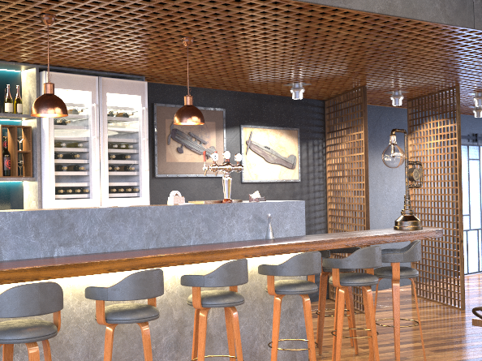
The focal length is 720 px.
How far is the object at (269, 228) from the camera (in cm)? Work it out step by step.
Edges: (268, 213), (272, 239)
Physical span ≈ 21.1 cm
Span in pixels = sqrt((272 - 268)^2 + (239 - 213)^2) = 26 px
Depth = focal length * physical span / span in pixels = 720 * 21.1 / 26 = 584.3 cm
